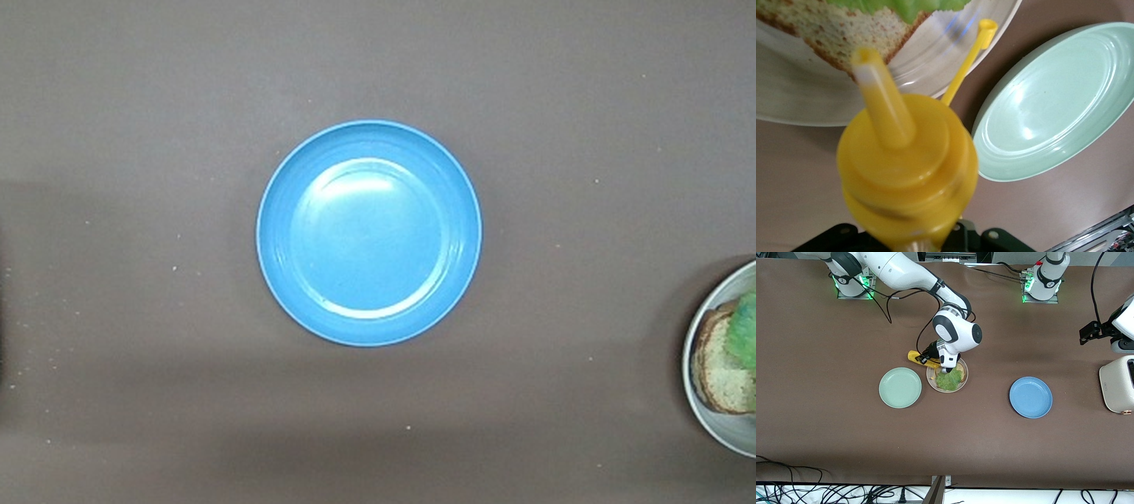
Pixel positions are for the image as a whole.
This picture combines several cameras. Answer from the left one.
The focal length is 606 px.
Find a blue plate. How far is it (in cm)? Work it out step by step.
Location: (371, 231)
Opposite edges: (256, 234), (482, 234)
Size in pixels = 482 − 256 = 226 px
Real size ≈ 20.0 cm
Depth = focal length × real size / size in pixels = 606 × 20.0 / 226 = 53.6 cm
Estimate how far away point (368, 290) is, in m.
0.56
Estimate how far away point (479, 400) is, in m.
0.58
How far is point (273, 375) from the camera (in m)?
0.58
